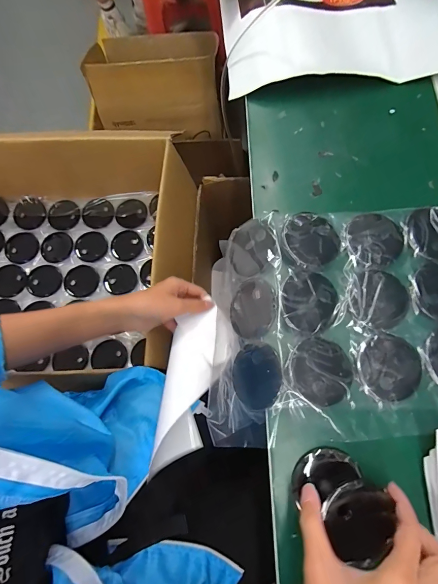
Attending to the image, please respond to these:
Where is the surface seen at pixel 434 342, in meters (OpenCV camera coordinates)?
(0.261, 0.062, 0.342)

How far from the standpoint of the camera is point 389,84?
0.476 m

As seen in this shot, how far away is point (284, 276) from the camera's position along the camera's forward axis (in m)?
0.369

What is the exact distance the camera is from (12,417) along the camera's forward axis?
0.293 m

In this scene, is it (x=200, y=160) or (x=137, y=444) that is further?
(x=200, y=160)

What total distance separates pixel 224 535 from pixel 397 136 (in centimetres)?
64.3

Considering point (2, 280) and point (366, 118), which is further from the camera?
point (2, 280)

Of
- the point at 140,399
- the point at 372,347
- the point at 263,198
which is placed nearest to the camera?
the point at 372,347

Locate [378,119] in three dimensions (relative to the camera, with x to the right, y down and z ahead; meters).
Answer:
(0.245, -0.260, 0.461)

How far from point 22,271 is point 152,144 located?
0.433 m

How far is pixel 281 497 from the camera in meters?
0.315

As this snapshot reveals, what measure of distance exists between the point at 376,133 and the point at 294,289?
0.289m

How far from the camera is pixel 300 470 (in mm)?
318

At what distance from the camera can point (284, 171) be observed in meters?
0.447

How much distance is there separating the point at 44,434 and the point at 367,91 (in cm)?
62.1

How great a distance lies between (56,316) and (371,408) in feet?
1.333

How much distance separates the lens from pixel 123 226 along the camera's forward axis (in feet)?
2.632

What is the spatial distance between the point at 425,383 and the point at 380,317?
90 mm

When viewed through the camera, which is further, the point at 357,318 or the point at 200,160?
the point at 200,160

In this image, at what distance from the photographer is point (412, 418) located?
1.044ft

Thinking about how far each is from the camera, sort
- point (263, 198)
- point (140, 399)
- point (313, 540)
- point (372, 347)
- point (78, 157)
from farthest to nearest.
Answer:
point (78, 157)
point (140, 399)
point (263, 198)
point (372, 347)
point (313, 540)

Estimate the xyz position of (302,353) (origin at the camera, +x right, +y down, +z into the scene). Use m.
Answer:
(0.098, 0.072, 0.343)

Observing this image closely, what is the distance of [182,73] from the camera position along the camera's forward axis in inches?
35.35
